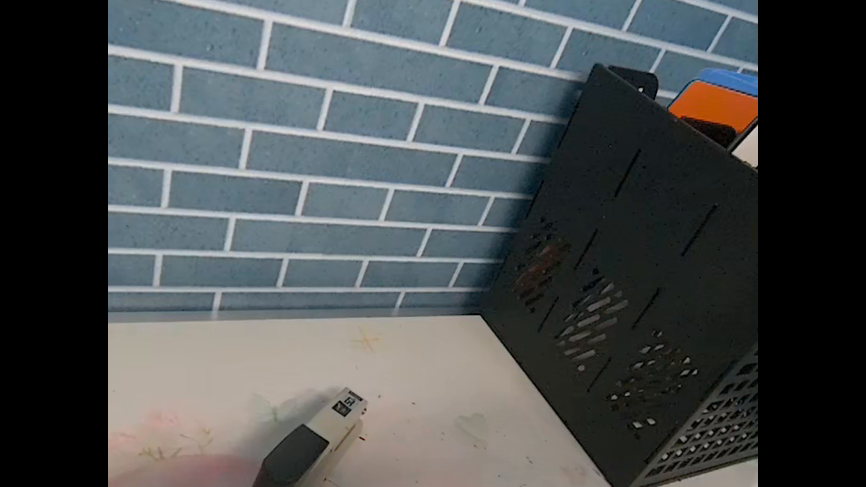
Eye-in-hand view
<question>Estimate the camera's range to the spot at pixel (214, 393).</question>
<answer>~499mm.</answer>
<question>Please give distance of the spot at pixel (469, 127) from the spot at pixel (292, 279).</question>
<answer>~218mm.</answer>
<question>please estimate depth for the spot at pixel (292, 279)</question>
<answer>~621mm.</answer>
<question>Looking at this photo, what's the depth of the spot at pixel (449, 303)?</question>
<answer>~739mm.</answer>
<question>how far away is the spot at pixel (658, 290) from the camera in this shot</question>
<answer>~553mm.</answer>
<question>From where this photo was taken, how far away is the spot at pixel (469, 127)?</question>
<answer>~618mm.</answer>
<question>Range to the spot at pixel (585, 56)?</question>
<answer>~636mm.</answer>
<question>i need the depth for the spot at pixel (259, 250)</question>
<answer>~582mm.</answer>
